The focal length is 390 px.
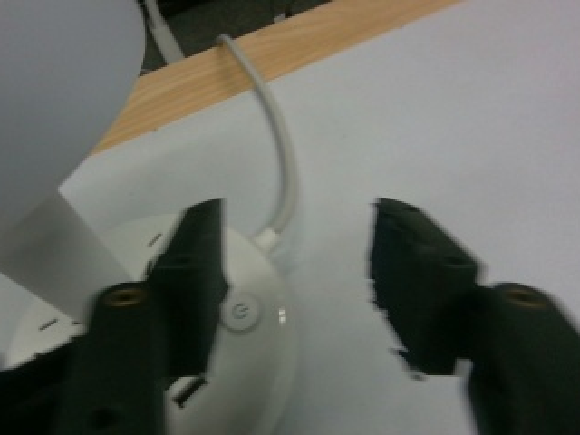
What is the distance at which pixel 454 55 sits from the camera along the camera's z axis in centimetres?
27.6

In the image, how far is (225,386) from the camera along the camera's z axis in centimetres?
13.7

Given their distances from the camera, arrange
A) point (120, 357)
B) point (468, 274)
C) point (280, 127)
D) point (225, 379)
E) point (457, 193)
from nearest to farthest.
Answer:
point (120, 357)
point (468, 274)
point (225, 379)
point (457, 193)
point (280, 127)

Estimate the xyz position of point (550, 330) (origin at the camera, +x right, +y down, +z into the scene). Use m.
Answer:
(0.041, 0.018, 0.065)

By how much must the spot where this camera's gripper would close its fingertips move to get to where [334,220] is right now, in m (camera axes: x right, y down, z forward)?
(0.021, -0.006, 0.096)

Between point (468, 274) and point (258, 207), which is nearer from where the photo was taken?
point (468, 274)

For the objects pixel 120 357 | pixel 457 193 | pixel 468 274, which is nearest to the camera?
pixel 120 357

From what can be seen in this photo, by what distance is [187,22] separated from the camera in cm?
149.1

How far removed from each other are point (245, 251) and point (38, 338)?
0.300 feet

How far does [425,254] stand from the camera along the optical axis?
0.08 meters

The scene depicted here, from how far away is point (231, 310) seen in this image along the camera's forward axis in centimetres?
15.2

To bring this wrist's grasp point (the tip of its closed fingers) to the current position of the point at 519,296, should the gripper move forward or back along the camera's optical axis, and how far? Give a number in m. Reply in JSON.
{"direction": "back", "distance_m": 0.040}

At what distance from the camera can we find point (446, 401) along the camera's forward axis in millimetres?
158

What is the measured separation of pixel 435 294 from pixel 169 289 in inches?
2.02

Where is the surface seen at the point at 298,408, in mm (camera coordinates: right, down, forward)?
(3, 78, 160)

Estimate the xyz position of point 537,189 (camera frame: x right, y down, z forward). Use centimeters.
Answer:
(12.7, -1.4, 21.1)

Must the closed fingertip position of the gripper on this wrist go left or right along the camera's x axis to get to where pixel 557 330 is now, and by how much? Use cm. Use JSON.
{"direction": "right", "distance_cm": 4.1}

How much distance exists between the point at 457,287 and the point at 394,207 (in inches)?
1.15

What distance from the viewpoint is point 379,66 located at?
0.28 meters

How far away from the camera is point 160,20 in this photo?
1.48 m

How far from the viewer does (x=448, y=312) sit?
0.08 m

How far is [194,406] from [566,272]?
170 millimetres

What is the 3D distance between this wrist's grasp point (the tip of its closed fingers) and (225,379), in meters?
0.06

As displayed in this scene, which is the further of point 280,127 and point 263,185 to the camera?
point 280,127

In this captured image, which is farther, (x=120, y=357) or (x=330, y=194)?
(x=330, y=194)

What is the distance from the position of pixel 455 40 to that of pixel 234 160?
0.595 feet

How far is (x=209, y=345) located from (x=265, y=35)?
32.1 centimetres
